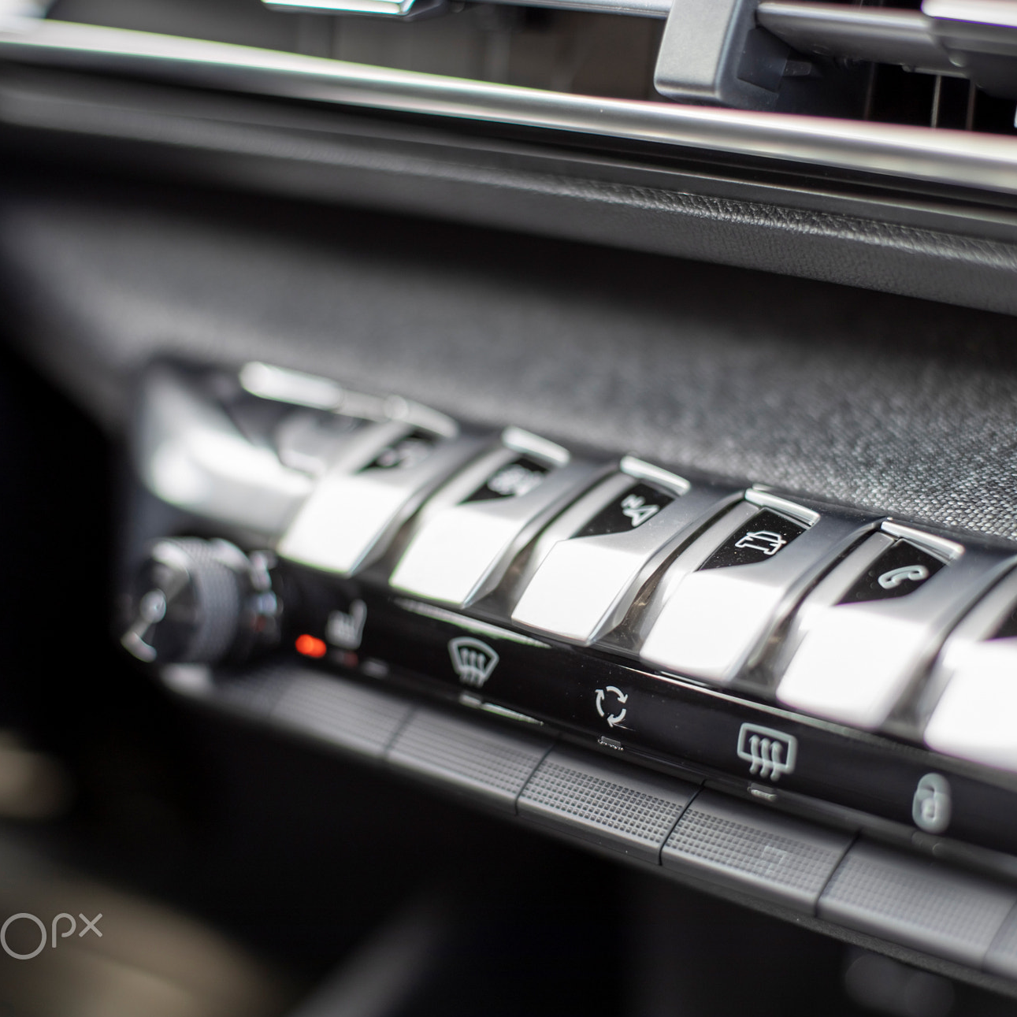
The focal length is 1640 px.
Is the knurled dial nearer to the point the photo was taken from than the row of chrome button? No
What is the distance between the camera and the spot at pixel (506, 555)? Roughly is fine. Roughly 26 cm
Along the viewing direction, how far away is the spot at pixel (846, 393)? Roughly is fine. Roughly 28 cm
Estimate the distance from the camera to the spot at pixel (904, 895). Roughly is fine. Roughly 24 cm
